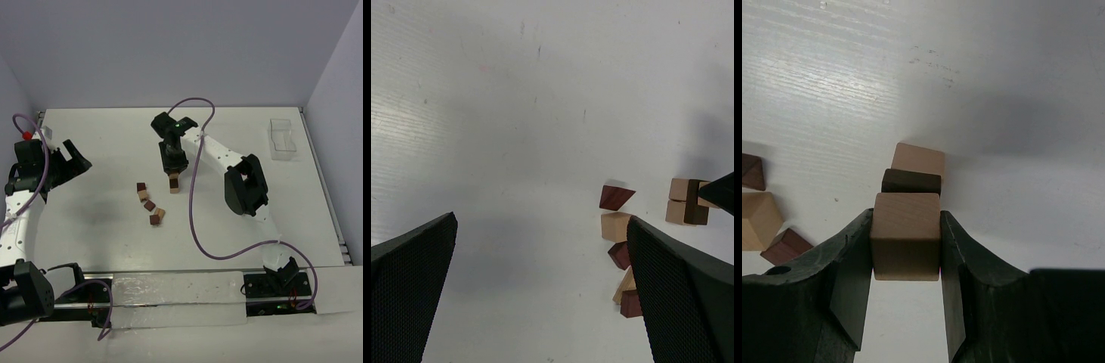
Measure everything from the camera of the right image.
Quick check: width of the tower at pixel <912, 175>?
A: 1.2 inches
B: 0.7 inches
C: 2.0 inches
A
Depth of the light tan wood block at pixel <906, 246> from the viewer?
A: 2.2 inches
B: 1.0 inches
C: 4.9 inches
C
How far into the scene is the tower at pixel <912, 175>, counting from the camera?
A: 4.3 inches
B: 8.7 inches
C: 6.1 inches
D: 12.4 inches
C
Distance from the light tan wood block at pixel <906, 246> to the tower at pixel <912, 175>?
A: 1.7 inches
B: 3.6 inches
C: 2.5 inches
A
